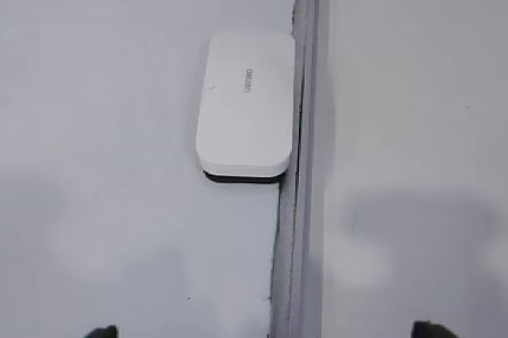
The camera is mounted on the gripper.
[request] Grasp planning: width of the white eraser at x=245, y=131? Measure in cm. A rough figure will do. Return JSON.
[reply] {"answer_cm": 6}
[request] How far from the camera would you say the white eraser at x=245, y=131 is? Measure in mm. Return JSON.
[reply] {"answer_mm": 369}
